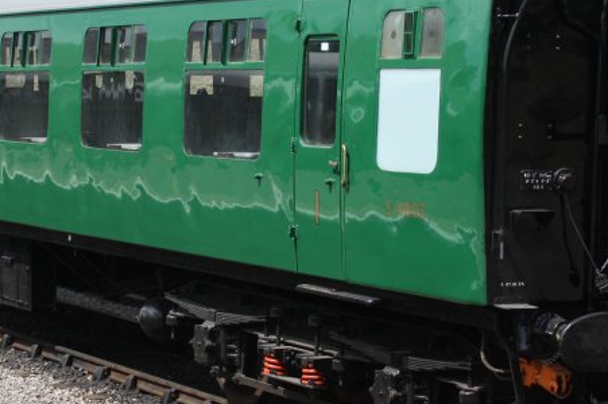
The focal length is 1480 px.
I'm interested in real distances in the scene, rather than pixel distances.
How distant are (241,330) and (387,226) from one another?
220 centimetres

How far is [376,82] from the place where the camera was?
8.78m

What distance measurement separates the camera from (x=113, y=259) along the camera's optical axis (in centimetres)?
1258

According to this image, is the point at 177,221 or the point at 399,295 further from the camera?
the point at 177,221

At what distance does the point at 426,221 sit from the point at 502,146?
2.15ft

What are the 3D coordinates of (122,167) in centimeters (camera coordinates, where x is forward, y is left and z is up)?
(1120, 138, 26)

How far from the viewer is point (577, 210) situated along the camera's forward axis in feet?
27.5

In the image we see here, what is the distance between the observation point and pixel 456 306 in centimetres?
844

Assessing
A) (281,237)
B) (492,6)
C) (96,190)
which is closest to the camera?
(492,6)

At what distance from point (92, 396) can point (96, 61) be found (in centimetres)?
268

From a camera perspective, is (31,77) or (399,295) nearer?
(399,295)

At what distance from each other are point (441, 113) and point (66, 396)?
192 inches

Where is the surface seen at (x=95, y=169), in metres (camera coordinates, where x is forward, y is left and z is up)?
(11.55, 1.64, 0.26)

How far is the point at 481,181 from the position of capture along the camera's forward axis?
8034 mm

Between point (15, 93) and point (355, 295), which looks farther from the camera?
point (15, 93)

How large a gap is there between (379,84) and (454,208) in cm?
99

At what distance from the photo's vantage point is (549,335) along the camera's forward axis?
26.7 feet

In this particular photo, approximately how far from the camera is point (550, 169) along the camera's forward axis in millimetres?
8301

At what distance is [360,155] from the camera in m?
8.90

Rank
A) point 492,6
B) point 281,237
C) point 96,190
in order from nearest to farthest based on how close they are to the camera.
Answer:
1. point 492,6
2. point 281,237
3. point 96,190

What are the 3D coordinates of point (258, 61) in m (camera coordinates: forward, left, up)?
(9.80, 0.30, 0.93)

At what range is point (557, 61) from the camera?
835 centimetres

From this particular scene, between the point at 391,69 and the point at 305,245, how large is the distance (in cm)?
134
